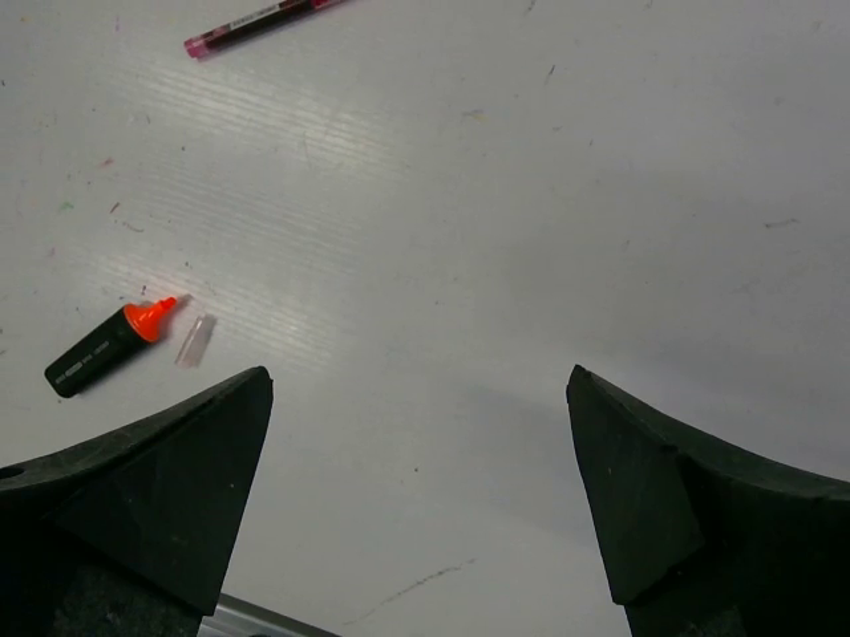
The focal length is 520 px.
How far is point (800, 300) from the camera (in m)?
0.288
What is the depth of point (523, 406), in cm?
31.1
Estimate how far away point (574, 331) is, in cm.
30.1
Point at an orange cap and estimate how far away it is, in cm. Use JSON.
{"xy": [142, 317], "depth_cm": 31.1}
